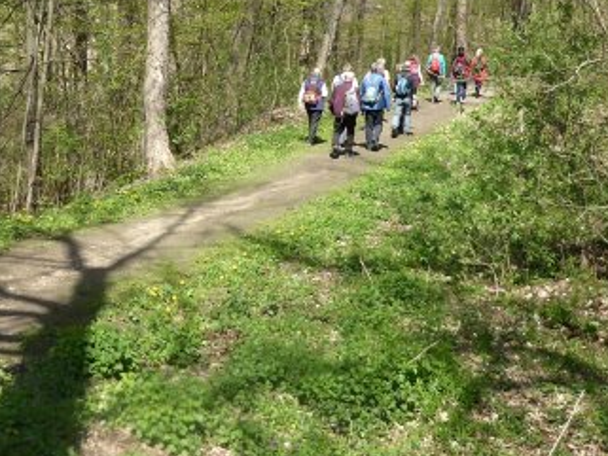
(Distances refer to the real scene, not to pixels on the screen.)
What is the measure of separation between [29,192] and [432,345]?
786 centimetres

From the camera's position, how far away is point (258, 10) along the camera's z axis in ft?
60.6

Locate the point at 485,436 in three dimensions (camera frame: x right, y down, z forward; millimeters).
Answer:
(1118, 1286, 5625)

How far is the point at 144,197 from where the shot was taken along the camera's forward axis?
1070 centimetres

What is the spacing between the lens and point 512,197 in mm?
8020

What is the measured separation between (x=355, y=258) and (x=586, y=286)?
206 centimetres

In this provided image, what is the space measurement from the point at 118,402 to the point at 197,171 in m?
7.12

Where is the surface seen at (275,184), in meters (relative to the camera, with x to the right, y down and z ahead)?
(-0.42, -0.63, 11.66)

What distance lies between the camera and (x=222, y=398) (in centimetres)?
562

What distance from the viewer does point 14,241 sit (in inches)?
342

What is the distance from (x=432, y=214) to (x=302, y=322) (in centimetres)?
333

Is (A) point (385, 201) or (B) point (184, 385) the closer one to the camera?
(B) point (184, 385)

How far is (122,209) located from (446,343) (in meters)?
4.89

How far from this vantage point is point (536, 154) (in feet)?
24.4

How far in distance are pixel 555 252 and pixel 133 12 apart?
436 inches

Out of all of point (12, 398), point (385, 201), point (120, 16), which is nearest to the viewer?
point (12, 398)

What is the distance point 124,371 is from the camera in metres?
5.89

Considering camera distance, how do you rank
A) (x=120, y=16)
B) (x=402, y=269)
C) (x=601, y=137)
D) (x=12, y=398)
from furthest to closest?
(x=120, y=16), (x=402, y=269), (x=601, y=137), (x=12, y=398)

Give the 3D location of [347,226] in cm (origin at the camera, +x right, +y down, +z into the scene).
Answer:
(45, -4, 928)

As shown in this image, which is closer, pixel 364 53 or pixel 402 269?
pixel 402 269

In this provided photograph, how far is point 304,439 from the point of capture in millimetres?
5258

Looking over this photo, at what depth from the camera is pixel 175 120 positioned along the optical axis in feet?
58.0

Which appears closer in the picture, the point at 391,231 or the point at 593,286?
the point at 593,286
